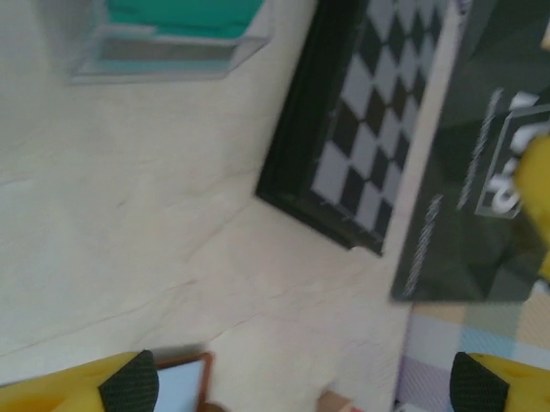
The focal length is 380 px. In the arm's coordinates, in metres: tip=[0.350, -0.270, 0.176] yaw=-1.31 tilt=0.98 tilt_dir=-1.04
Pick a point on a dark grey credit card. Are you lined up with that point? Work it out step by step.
Dark grey credit card: at (469, 182)
Where the gripper would land, going straight down: (36, 264)
Offset right in the image ≈ 0.035 m
Offset up in the image ≈ 0.046 m
Image right, in the arm's axes = (cos(yaw), sin(yaw)) = (cos(-1.31), sin(-1.31)) = (0.258, -0.966)
Image up, in the arm's axes = (-sin(yaw), cos(yaw)) = (0.966, 0.258)
Move = offset right × image right + offset up × image up = 0.035 × (0.258, -0.966) + 0.046 × (0.966, 0.258) = (0.053, -0.022) m
Target = tip + move = (0.350, -0.270) + (0.053, -0.022) = (0.403, -0.292) m
Distance to move = √(0.053² + (-0.022)²) = 0.057 m
Lined up (within 0.02 m)? 0.057 ≥ 0.02, so no
